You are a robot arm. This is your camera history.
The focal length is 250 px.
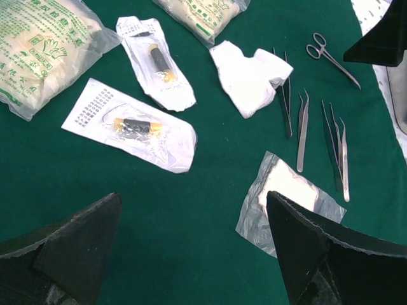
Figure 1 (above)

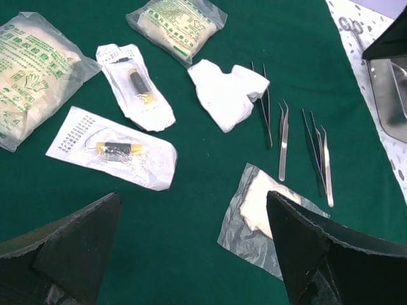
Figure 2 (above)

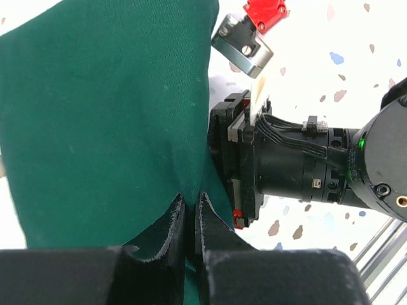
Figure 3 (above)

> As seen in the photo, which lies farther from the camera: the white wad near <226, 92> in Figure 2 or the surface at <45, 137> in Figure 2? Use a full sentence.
Of the white wad near <226, 92> in Figure 2 and the surface at <45, 137> in Figure 2, the one sitting further away is the white wad near <226, 92> in Figure 2.
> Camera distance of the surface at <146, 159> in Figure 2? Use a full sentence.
Seen from the camera, the surface at <146, 159> in Figure 2 lies at a depth of 24.7 centimeters.
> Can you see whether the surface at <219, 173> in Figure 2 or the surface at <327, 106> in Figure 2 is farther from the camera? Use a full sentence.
Of the pair the surface at <219, 173> in Figure 2 and the surface at <327, 106> in Figure 2, the one farther out is the surface at <327, 106> in Figure 2.
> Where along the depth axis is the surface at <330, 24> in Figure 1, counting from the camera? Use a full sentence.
Measured from the camera, the surface at <330, 24> in Figure 1 is 44.8 centimeters away.
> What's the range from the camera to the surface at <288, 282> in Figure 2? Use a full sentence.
The distance between the lens and the surface at <288, 282> in Figure 2 is 11.3 centimeters.
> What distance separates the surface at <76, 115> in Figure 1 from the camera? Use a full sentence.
Along the camera's viewing axis, the surface at <76, 115> in Figure 1 is 21.0 centimeters out.
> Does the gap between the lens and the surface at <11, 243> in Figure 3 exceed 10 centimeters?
Yep
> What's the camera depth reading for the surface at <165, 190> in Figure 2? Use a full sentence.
Along the camera's viewing axis, the surface at <165, 190> in Figure 2 is 24.8 centimeters out.
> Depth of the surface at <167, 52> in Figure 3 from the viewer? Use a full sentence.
The surface at <167, 52> in Figure 3 is at a depth of 13.5 centimeters.
